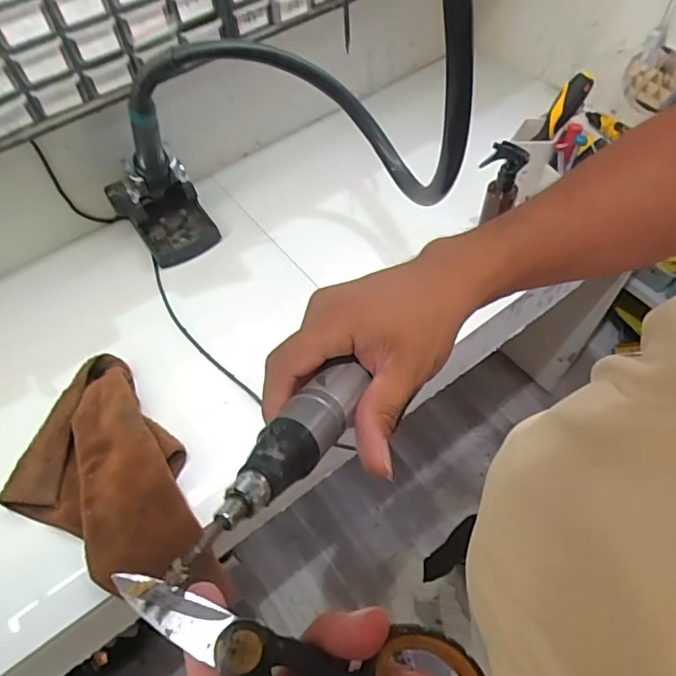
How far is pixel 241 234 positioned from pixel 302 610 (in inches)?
33.88

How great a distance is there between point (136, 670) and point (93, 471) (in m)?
0.789

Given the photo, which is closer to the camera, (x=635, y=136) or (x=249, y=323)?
(x=635, y=136)

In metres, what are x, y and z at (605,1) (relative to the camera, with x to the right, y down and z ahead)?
(0.396, -0.499, 0.775)

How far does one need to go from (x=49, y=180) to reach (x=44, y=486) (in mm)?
374

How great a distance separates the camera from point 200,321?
0.679 m

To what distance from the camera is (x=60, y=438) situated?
56.2 cm

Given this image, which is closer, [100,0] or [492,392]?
[100,0]

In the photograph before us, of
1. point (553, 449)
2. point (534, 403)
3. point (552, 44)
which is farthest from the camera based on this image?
point (534, 403)

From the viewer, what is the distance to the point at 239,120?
2.550 ft

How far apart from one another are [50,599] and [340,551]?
625mm

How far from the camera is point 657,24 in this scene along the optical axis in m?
0.766

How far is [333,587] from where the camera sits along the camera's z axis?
1.203 metres

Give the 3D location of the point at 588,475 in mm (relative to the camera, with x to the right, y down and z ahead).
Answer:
(121, 67, 254)

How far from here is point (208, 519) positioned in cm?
54.7

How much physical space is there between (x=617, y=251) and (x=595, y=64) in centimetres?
67.5

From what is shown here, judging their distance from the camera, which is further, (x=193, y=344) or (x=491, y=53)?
(x=491, y=53)

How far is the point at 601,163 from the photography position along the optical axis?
351 mm

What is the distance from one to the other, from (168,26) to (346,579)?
1.130 m

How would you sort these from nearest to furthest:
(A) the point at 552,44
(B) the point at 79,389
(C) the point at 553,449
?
(C) the point at 553,449, (B) the point at 79,389, (A) the point at 552,44

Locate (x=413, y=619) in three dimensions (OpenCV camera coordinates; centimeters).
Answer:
(17.3, 64.2, 119.5)

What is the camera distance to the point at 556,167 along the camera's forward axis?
2.280ft

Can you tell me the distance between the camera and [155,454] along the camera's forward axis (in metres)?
0.553
